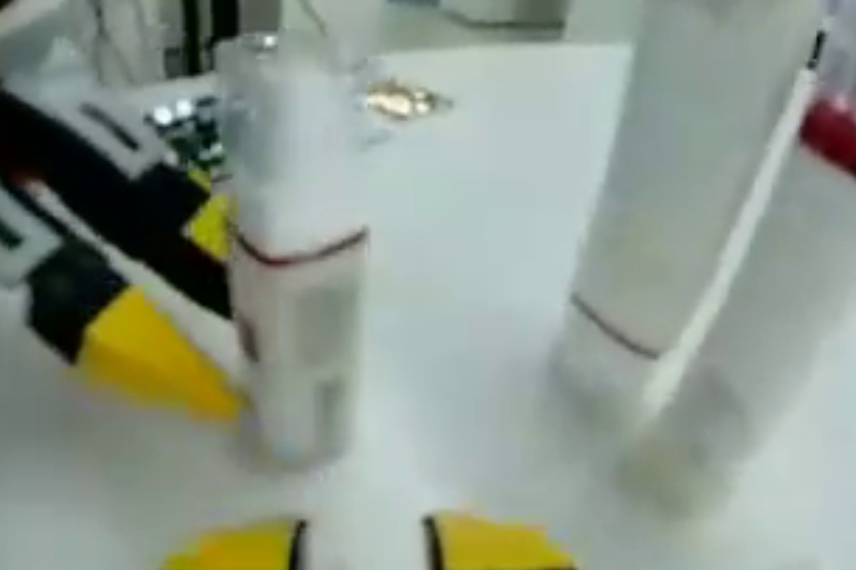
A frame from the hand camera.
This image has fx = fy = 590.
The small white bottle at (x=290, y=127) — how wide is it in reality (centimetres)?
The small white bottle at (x=290, y=127): about 3.0 centimetres.
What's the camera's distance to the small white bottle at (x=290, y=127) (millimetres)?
The small white bottle at (x=290, y=127) sits about 106 millimetres away.
